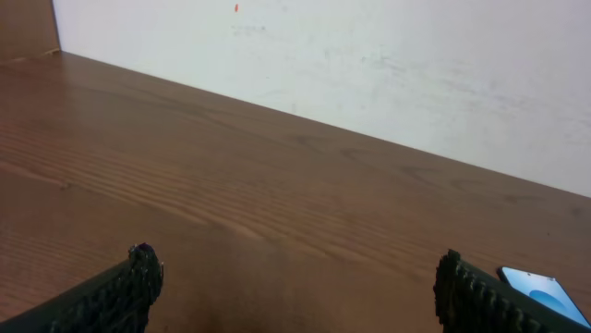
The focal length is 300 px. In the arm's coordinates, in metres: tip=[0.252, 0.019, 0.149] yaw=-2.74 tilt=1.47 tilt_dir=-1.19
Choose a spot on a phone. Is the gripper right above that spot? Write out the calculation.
Phone: pixel (540, 287)
Going straight down, the gripper lands: below the picture
Error right in the picture: about 0.333 m
Error up in the picture: about 0.160 m
Picture right, in the arm's axes = (cos(yaw), sin(yaw)) = (cos(-2.74), sin(-2.74)) = (-0.920, -0.391)
Picture up, in the arm's axes = (-sin(yaw), cos(yaw)) = (0.391, -0.920)
Move = error right * picture right + error up * picture up = 0.333 * (-0.920, -0.391) + 0.160 * (0.391, -0.920) = (-0.244, -0.277) m
Goal = tip + move = (0.252, 0.019) + (-0.244, -0.277) = (0.008, -0.258) m
Distance to move = sqrt((-0.244)^2 + (-0.277)^2) = 0.369 m
Lined up (within 0.02 m)? 0.369 >= 0.02, so no
